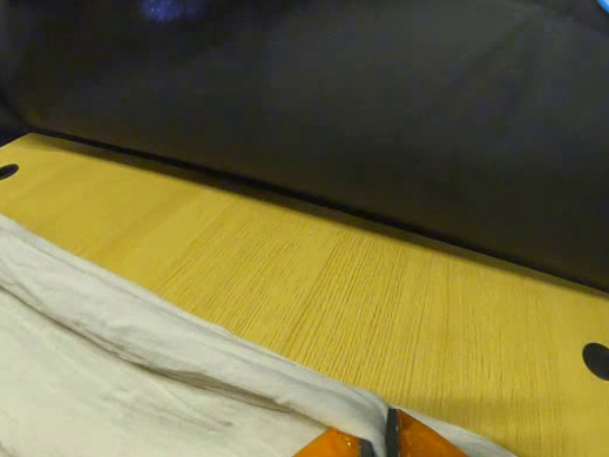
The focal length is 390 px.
Of the spot at pixel <587, 277> and the spot at pixel <372, 40>, the one nearer the lens is the spot at pixel <372, 40>.
Of the two, the spot at pixel <204, 418> and the yellow wooden table at <376, 294>, the one nearest the camera is the spot at pixel <204, 418>.
For the spot at pixel <378, 347> versus the spot at pixel <201, 257>, the deeper object is the spot at pixel <201, 257>.
The spot at pixel <272, 197> has a depth from the camera of 41.4 centimeters.
Measured from the camera, the spot at pixel <599, 383> is 23.6 centimeters away.
